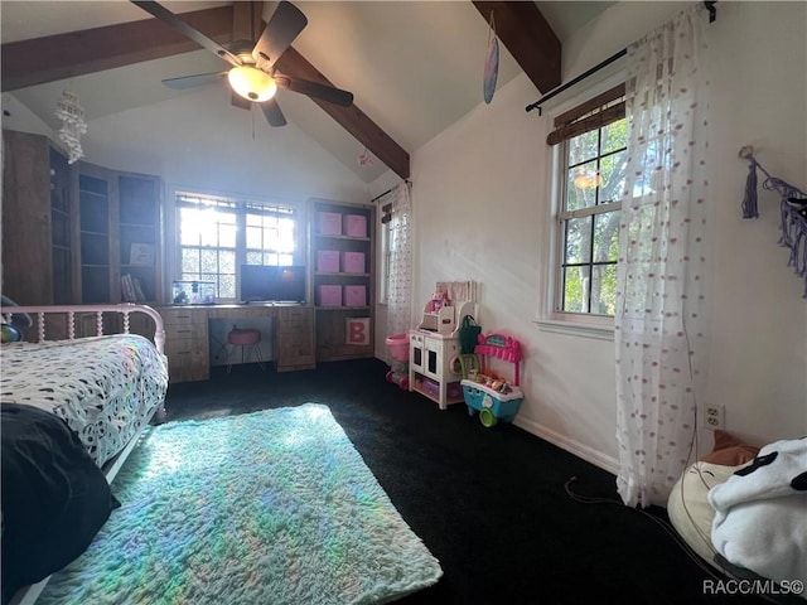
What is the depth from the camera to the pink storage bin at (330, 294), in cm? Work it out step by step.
Opposite edges: (316, 296), (342, 296)
True size across the line of sight ≈ 36.6 cm
Apparent size = 342 - 316 = 26 px
Focal length ≈ 320 px
Depth = focal length · true size / apparent size = 320 · 36.6 / 26 = 450.5 cm
